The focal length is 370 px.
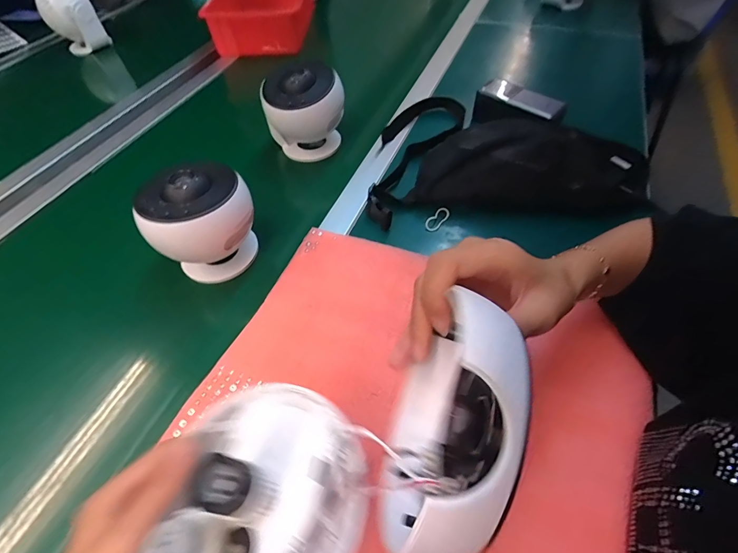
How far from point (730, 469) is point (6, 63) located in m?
1.42

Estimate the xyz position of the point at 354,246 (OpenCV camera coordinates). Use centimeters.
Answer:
(-1.8, -3.7, 44.7)

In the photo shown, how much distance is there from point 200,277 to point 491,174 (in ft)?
1.24

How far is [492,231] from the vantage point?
0.48 metres

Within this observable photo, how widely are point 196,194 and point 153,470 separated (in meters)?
0.26

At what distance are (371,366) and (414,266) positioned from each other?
0.13 meters

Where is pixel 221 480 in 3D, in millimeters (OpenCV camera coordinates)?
(-71, 98, 178)

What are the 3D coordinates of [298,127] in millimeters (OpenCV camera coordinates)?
(-100, -211, 527)

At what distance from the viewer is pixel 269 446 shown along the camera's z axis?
222mm

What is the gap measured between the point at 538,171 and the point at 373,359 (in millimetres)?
303

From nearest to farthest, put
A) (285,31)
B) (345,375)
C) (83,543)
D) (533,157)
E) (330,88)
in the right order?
(83,543), (345,375), (533,157), (330,88), (285,31)

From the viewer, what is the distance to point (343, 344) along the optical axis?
0.37 metres

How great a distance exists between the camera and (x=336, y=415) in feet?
0.72

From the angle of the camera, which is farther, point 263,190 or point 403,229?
point 263,190

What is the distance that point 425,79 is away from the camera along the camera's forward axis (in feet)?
4.14

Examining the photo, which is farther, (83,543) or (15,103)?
(15,103)

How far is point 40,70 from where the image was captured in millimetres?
1186

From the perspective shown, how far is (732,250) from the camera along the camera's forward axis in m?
0.29

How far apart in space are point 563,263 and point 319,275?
10.07 inches

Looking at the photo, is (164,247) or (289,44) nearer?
(164,247)

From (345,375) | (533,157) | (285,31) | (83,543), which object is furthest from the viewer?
(285,31)

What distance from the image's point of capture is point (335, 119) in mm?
540

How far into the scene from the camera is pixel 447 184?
0.48m
